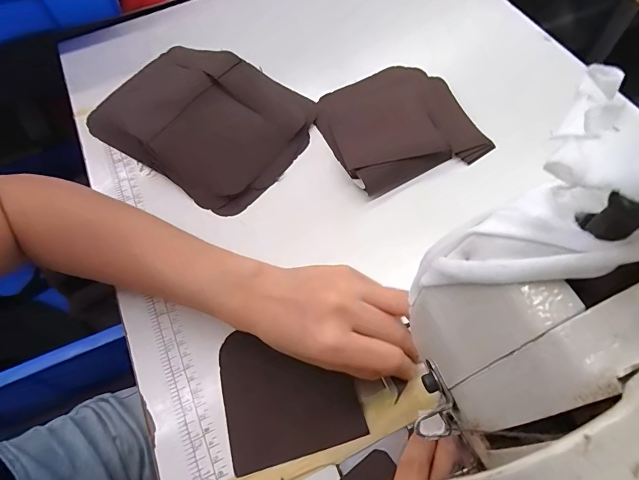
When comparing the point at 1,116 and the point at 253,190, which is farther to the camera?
the point at 1,116

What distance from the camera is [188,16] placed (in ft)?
1.667

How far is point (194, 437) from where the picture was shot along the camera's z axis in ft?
0.889

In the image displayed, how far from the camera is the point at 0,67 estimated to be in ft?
1.651

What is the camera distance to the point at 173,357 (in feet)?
0.982

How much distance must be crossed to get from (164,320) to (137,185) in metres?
0.148

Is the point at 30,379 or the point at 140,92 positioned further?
the point at 30,379

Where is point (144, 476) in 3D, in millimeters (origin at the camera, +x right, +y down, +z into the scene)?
(-188, 253, 409)

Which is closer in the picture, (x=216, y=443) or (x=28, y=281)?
(x=216, y=443)

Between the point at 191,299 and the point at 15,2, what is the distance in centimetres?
43.5

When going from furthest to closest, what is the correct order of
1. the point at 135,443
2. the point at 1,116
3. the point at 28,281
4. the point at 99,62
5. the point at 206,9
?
the point at 28,281 > the point at 1,116 > the point at 206,9 > the point at 99,62 > the point at 135,443

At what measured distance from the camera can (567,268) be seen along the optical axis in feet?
0.277

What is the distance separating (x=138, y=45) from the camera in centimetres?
48.8

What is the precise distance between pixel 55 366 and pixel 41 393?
0.096m

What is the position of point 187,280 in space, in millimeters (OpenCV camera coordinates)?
(-93, 28, 271)

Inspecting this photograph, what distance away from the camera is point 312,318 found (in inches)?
8.95

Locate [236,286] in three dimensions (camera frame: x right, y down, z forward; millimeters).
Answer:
(-57, 32, 264)

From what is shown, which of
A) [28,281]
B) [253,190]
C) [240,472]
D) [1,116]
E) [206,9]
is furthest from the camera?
[28,281]

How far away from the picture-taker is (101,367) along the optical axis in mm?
563

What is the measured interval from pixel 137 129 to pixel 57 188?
98 millimetres

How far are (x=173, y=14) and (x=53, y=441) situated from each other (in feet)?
1.727

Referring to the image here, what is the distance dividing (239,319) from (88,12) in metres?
0.464

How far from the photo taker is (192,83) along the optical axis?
15.62 inches
